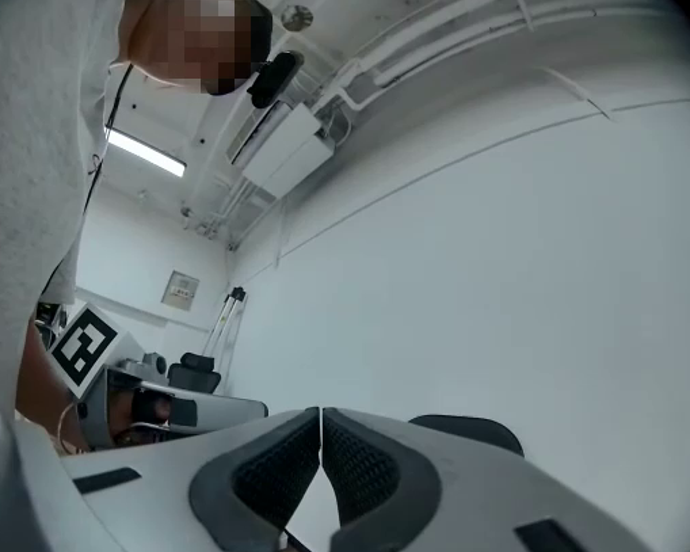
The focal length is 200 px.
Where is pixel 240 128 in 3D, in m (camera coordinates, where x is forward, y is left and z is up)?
(1.579, 0.915, 1.410)

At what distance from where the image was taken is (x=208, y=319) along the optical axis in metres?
2.684

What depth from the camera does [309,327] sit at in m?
1.222

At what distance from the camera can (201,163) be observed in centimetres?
218.4

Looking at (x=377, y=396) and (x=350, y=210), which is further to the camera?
(x=350, y=210)

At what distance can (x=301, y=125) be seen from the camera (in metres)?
1.470

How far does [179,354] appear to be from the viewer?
7.339 ft

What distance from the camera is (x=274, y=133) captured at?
1523 mm

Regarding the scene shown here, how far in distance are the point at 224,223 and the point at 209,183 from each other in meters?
0.693

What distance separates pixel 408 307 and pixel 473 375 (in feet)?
1.210

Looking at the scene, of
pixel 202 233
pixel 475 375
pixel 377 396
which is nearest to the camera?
pixel 475 375

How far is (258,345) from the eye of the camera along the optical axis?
1.572 m

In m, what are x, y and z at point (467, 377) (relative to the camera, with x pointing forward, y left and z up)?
(0.588, -0.415, -0.323)

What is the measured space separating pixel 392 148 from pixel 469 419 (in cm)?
169.1

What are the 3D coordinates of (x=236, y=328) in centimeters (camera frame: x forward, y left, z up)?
(204.3, 121.3, -57.7)

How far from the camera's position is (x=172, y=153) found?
1.970 metres

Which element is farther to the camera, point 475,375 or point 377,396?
point 377,396

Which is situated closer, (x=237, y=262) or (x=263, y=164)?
(x=263, y=164)

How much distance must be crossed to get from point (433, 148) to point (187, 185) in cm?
305.0

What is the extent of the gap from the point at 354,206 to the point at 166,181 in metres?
2.851

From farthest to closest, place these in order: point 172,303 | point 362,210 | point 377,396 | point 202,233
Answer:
point 202,233
point 172,303
point 362,210
point 377,396

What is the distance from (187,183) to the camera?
2.342m

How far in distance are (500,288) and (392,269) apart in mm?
483
